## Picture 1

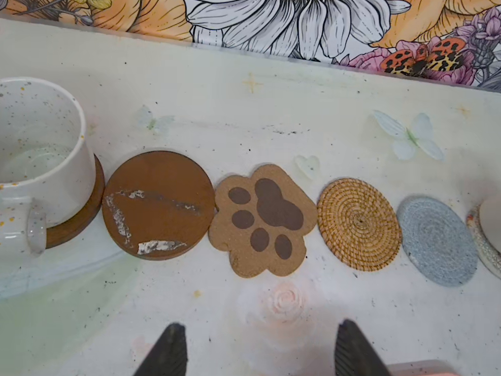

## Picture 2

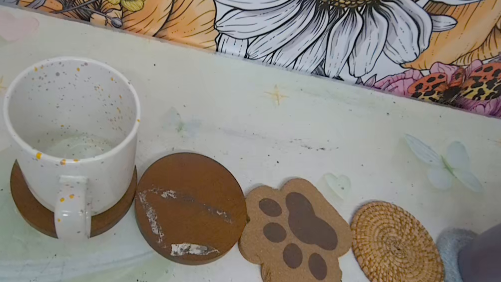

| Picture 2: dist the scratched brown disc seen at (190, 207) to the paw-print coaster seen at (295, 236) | 4.4 in |
